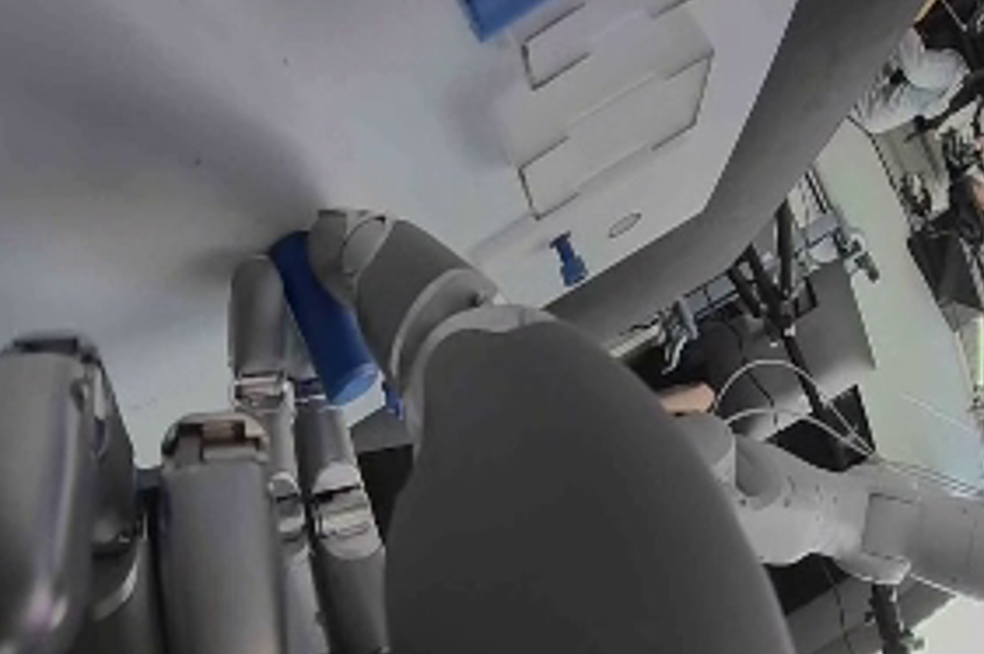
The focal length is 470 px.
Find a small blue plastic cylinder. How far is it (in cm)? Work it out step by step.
Pixel: (330, 330)
Edges: (287, 240), (357, 392)
Apparent size = √((357 - 287)² + (392 - 240)²) = 167 px
True size ≈ 4.0 cm
Distance = focal length × true size / apparent size = 470 × 4.0 / 167 = 11.3 cm
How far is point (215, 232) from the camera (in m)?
0.12
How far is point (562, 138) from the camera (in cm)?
12.3
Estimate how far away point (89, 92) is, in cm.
6.5
